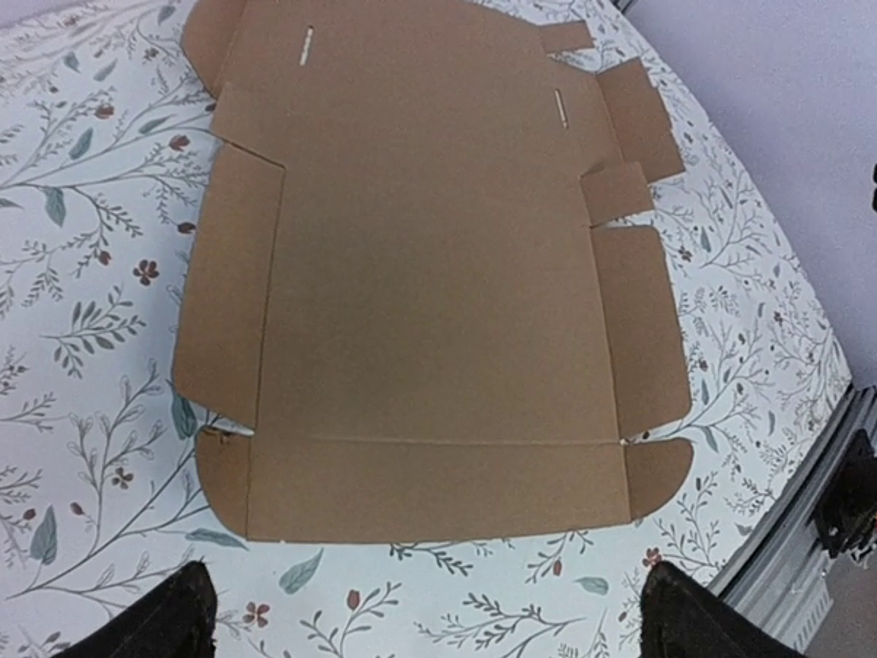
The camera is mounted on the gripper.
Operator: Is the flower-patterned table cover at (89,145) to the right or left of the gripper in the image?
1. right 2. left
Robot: 2
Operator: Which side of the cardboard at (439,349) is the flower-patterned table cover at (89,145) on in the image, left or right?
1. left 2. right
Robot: 1
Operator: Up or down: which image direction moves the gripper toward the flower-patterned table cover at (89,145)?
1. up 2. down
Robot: 1
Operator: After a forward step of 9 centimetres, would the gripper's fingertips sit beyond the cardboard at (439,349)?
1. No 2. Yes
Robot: 1
